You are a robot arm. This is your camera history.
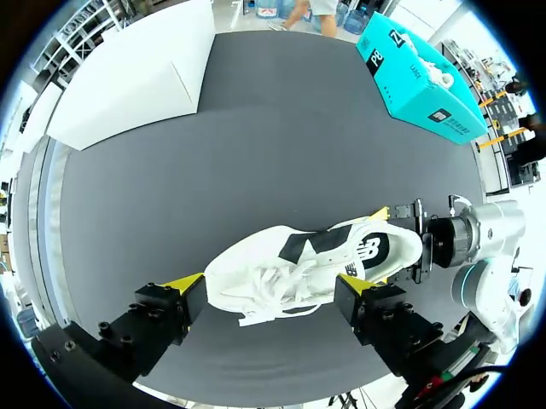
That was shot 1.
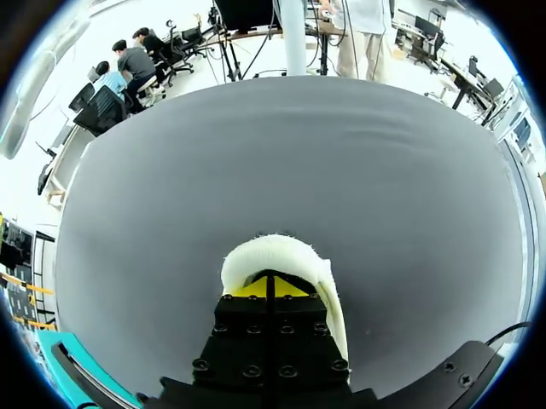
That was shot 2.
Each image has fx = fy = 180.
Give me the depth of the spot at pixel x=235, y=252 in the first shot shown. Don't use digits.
twenty-two centimetres
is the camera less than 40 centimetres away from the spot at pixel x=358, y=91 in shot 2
yes
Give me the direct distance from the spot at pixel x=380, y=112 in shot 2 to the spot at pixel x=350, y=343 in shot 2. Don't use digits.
thirty-four centimetres
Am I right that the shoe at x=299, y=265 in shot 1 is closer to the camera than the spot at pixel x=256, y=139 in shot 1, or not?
yes
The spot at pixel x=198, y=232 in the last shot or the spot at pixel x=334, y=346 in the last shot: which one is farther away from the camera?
the spot at pixel x=198, y=232 in the last shot
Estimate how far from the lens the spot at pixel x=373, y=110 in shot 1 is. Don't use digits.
thirty centimetres
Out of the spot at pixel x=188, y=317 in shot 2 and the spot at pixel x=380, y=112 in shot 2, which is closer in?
the spot at pixel x=188, y=317 in shot 2
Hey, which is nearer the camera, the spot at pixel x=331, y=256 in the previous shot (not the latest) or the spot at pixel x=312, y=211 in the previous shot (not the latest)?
the spot at pixel x=331, y=256 in the previous shot (not the latest)
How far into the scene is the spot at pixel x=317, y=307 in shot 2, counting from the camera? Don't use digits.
seven centimetres
